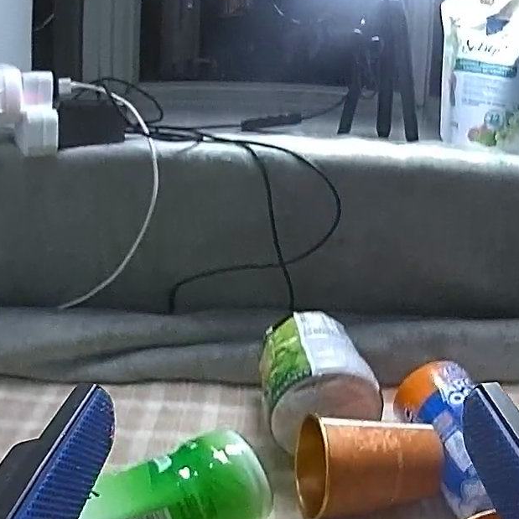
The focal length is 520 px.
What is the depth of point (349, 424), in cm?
31.2
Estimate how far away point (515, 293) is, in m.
0.49
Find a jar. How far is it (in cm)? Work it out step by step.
Pixel: (311, 376)
Edges: (263, 397), (361, 355)
Size in the image = sqrt((361 - 263)^2 + (397 - 355)^2) = 107 px
Real size: about 7.4 cm
Depth = focal length * real size / size in the image = 520 * 7.4 / 107 = 36.0 cm
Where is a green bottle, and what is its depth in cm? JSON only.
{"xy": [173, 501], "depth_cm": 25.7}
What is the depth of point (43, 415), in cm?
38.5
